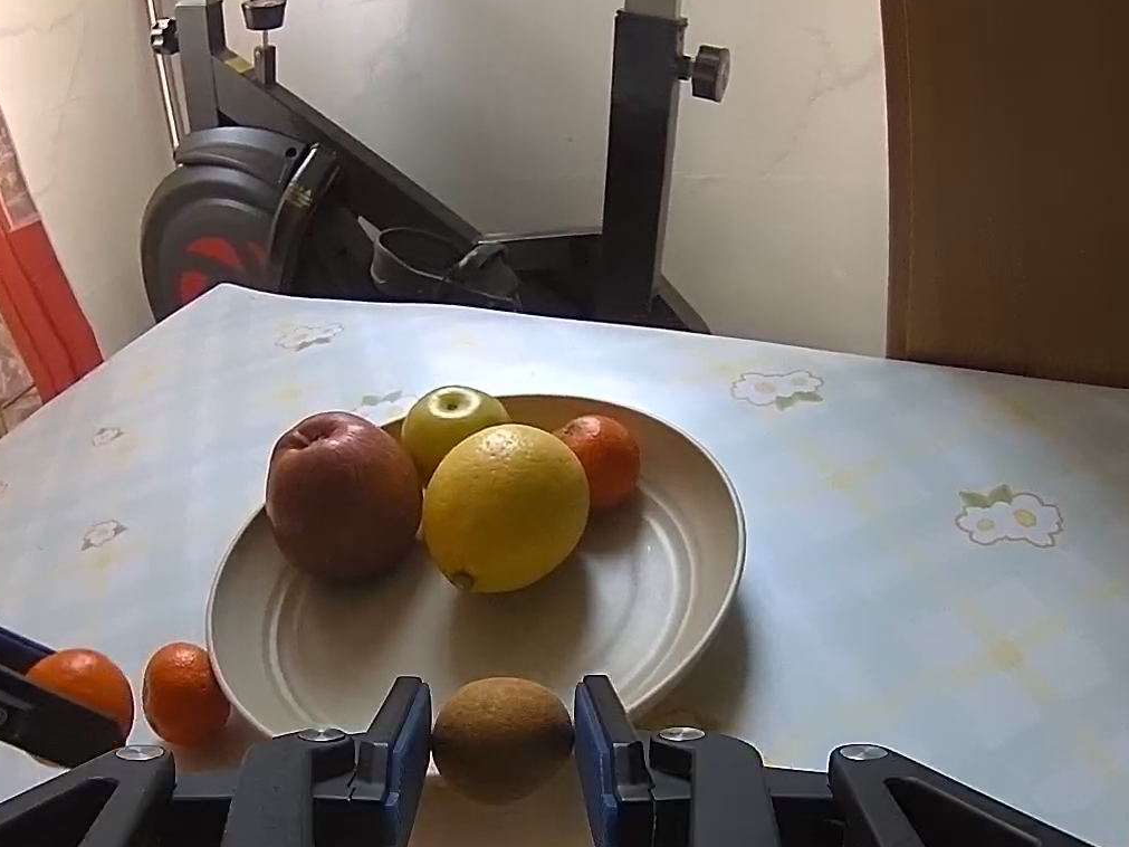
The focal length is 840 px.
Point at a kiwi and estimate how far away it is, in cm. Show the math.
Pixel: (499, 738)
Edges: (455, 693), (544, 783)
Size in pixels = √((544 − 455)² + (783 − 693)²) = 127 px
Real size ≈ 2.2 cm
Distance from the camera = focal length × real size ÷ size in pixels = 840 × 2.2 ÷ 127 = 14.6 cm
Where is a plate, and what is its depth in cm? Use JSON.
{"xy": [302, 652], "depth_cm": 30.6}
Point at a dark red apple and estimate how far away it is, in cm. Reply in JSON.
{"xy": [345, 491], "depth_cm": 30.0}
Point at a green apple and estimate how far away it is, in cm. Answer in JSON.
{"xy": [443, 415], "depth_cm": 33.7}
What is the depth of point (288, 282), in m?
1.025
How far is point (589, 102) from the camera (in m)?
1.035
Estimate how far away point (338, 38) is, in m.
1.131
